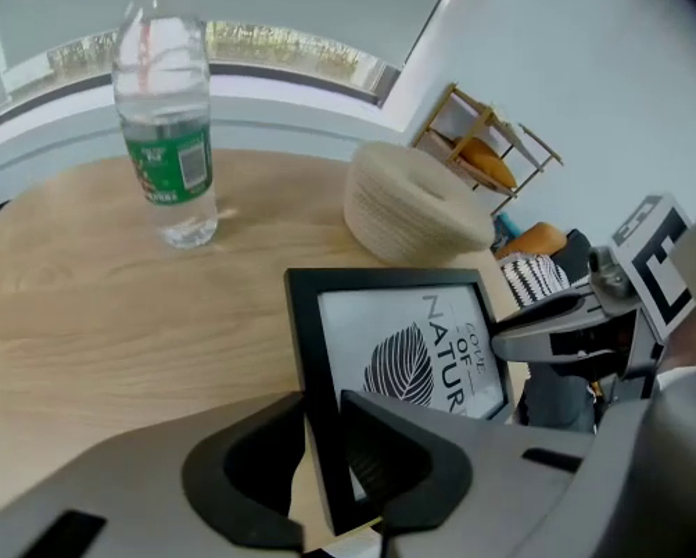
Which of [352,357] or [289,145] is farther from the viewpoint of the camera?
[289,145]

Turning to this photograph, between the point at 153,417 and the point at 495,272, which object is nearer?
the point at 153,417

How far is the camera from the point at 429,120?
912 millimetres

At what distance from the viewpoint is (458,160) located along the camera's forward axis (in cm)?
82.7

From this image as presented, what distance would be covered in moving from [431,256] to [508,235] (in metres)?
1.53

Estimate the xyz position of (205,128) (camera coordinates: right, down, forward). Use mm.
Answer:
(-100, -113, 116)

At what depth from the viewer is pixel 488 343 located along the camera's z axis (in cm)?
17.5

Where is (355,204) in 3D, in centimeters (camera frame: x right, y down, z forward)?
(1.0, -9.3, 25.9)

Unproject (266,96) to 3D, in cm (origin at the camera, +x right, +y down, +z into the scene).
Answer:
(-30.1, -73.1, 65.5)

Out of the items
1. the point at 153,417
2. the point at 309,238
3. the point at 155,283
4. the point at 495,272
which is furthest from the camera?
the point at 495,272

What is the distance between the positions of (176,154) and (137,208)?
0.488ft

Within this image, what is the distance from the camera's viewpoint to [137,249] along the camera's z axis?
0.535ft

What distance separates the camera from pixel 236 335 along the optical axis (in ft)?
0.57

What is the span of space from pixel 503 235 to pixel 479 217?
4.861ft

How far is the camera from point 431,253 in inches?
10.39

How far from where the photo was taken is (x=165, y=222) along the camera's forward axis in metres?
0.15

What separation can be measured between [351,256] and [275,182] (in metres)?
0.16

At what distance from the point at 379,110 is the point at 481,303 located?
1.30 metres

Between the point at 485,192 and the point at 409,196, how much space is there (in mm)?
1583

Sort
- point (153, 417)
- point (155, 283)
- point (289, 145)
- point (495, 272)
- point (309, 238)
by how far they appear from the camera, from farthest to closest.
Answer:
point (289, 145) > point (495, 272) > point (309, 238) > point (155, 283) > point (153, 417)

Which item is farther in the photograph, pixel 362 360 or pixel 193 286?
pixel 193 286

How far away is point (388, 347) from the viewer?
13.1cm

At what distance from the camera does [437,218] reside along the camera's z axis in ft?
0.73
